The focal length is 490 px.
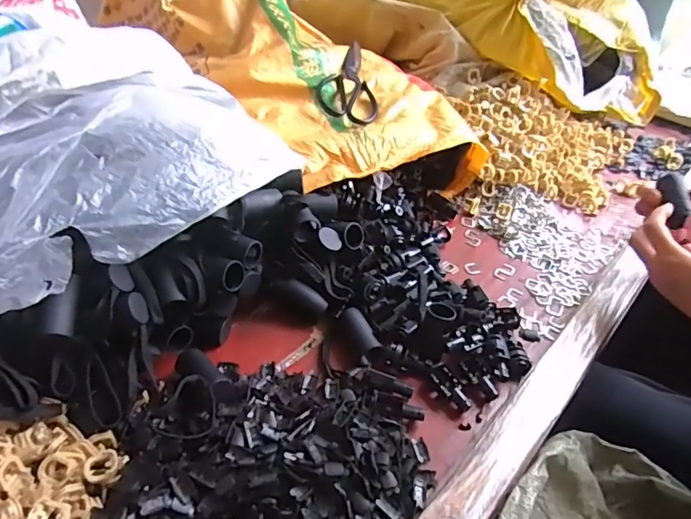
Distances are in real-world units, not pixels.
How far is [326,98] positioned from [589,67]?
55.0 centimetres

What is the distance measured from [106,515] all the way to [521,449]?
1.188 feet

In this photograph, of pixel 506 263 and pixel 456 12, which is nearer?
pixel 506 263

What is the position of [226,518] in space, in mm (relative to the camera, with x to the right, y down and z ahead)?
(-95, 206, 386)

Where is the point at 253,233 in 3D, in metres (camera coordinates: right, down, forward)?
(-0.100, -0.028, 0.523)

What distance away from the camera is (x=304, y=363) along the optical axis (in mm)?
531

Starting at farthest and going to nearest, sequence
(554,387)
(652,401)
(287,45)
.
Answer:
(287,45), (652,401), (554,387)

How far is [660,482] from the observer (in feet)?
1.694

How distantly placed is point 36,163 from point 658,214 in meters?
0.635

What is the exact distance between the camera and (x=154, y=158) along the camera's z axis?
45.3cm

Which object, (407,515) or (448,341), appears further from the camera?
(448,341)

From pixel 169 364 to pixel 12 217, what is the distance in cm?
20.0

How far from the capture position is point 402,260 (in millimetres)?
619

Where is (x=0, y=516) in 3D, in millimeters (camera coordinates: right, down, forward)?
(-254, 189, 355)

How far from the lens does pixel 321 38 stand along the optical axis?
0.875m

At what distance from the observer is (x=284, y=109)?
71.0cm

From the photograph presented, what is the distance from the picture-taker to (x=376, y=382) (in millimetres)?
499

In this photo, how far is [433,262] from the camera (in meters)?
0.645

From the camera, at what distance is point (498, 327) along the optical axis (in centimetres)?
58.0

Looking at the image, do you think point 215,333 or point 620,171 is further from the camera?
point 620,171

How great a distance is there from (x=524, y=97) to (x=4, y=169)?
2.457ft

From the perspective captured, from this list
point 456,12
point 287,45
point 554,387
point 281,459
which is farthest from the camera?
point 456,12

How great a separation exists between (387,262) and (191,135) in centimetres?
27.5
